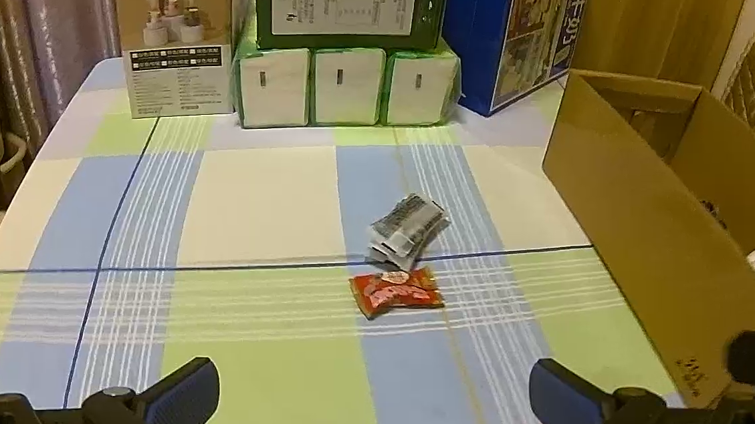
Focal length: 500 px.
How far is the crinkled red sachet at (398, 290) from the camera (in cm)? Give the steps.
Actual size ≈ 6.7 cm
Opposite edges: (355, 298), (434, 285)
Apparent size = sqrt((434 - 355)^2 + (298 - 285)^2) = 80 px
Depth = focal length * actual size / apparent size = 500 * 6.7 / 80 = 41.9 cm
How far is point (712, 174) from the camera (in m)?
0.51
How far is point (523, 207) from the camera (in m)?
0.50
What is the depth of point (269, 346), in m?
0.35
